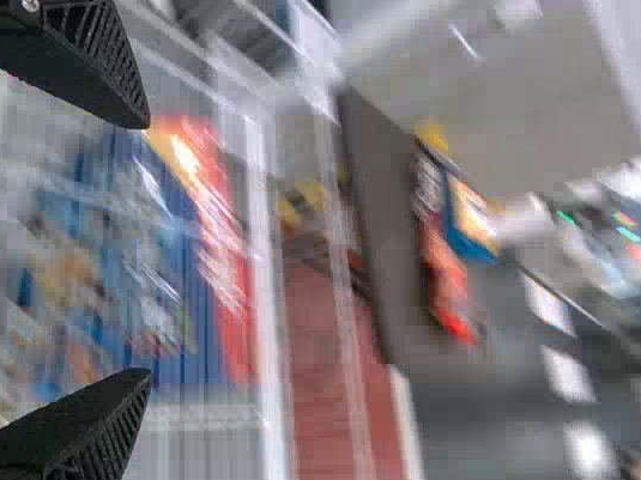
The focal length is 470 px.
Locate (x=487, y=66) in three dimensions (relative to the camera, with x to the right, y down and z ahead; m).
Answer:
(0.561, -0.586, 1.570)

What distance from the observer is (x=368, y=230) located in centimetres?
108.5

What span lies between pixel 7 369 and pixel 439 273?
3.208 feet

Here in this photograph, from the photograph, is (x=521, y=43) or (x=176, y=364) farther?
(x=521, y=43)

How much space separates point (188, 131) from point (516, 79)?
1.352m

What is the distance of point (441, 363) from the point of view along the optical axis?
1.148m

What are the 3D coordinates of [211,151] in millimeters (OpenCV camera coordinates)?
(-112, -92, 494)

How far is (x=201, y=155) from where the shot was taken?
1.590 feet

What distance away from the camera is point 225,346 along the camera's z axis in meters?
0.443

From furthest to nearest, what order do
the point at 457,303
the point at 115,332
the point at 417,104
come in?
the point at 417,104 > the point at 457,303 > the point at 115,332

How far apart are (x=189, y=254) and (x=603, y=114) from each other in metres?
1.625

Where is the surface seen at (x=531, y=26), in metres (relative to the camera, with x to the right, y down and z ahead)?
(0.679, -0.689, 1.494)

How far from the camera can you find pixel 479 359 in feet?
4.547

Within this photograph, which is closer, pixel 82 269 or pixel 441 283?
pixel 82 269

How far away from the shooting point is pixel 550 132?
1637 mm

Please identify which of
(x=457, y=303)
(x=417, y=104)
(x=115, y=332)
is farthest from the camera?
(x=417, y=104)

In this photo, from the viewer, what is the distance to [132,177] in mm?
453

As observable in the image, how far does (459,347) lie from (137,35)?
1.568 m

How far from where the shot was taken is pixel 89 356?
42.0 centimetres

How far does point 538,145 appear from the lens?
1.705 m

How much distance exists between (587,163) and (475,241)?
788 mm

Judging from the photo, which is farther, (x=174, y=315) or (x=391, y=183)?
(x=391, y=183)

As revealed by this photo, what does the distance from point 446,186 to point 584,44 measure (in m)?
0.603
